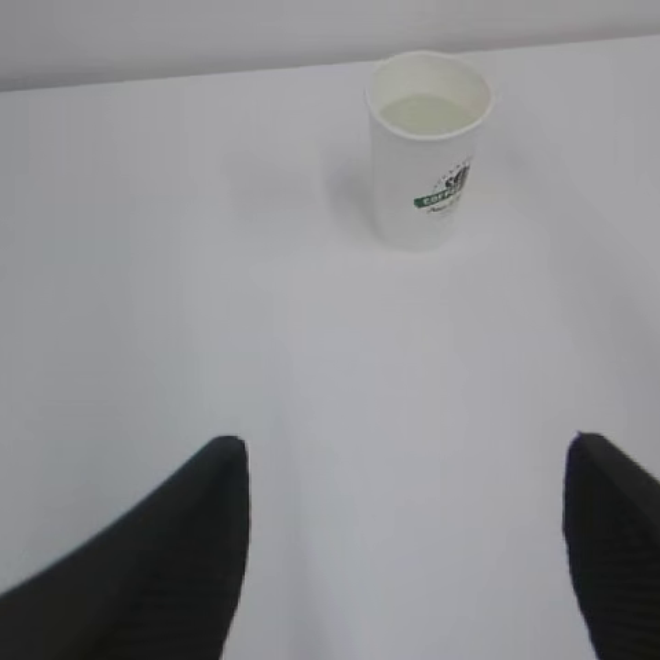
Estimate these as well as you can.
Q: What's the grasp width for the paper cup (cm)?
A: Roughly 7.1 centimeters.
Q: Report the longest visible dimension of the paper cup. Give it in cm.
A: It comes to about 12.9 centimeters.
